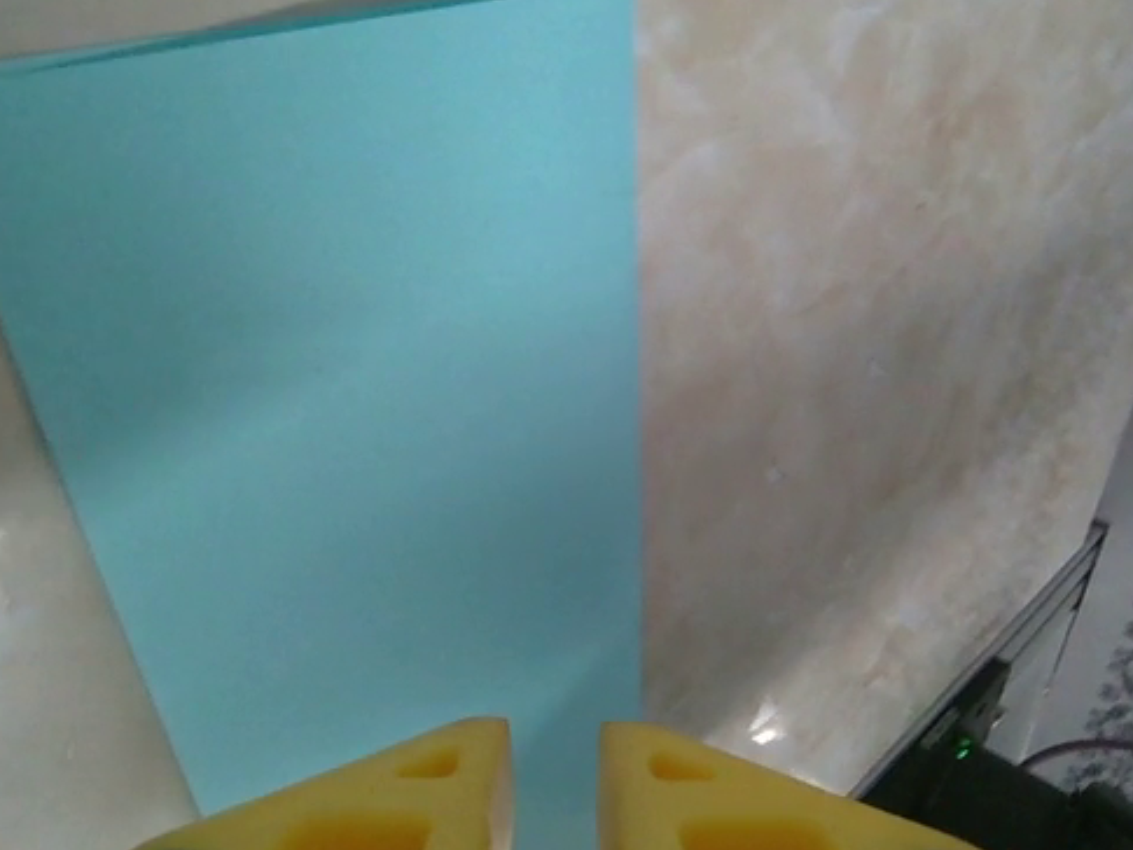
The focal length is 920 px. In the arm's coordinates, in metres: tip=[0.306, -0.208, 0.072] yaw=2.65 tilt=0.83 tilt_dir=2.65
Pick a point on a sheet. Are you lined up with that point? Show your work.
Sheet: at (330, 377)
Going straight down, the gripper lands at: (252, 552)
Offset right in the picture ≈ 0.015 m
Offset up in the picture ≈ 0.023 m
Picture right, in the arm's axes = (cos(yaw), sin(yaw)) = (cos(2.65), sin(2.65)) = (-0.882, 0.472)
Picture up, in the arm's axes = (-sin(yaw), cos(yaw)) = (-0.472, -0.882)
Move = offset right × picture right + offset up × picture up = 0.015 × (-0.882, 0.472) + 0.023 × (-0.472, -0.882) = (-0.024, -0.013) m
Target = tip + move = (0.306, -0.208) + (-0.024, -0.013) = (0.282, -0.221) m
Length of the move = √((-0.024)² + (-0.013)²) = 0.027 m
Lined up (within 0.02 m)? 0.027 ≥ 0.02, so no
